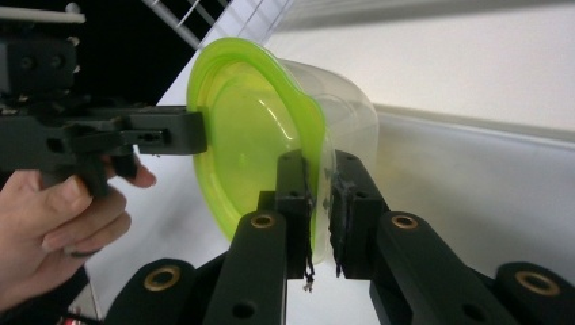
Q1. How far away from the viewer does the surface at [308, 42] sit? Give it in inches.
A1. 11.3 in

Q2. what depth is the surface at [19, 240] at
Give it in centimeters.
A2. 19.4 cm

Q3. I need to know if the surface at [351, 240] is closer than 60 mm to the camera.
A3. No

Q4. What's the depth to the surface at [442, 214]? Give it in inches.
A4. 6.2 in

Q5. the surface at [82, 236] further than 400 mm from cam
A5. No

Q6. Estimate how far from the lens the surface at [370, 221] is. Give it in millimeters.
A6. 75 mm

